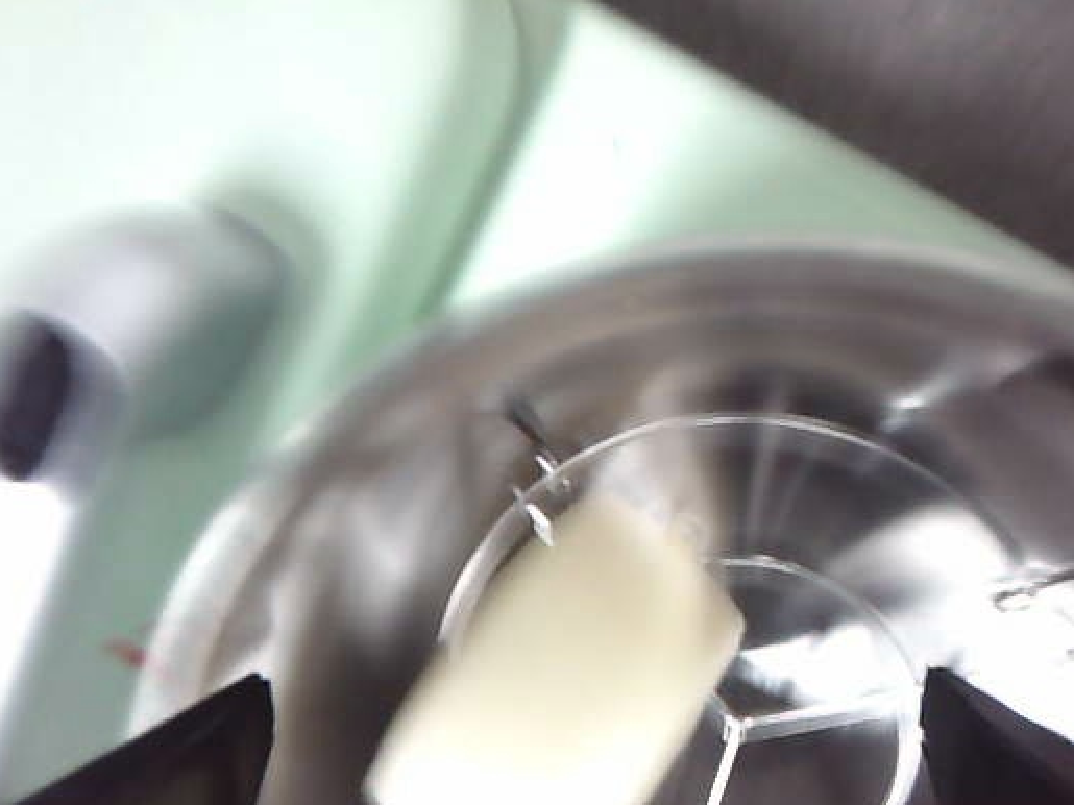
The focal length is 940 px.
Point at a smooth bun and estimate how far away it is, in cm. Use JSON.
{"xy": [562, 712], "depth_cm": 13.3}
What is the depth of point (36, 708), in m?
0.17
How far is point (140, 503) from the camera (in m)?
0.16
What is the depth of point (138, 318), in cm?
13.7
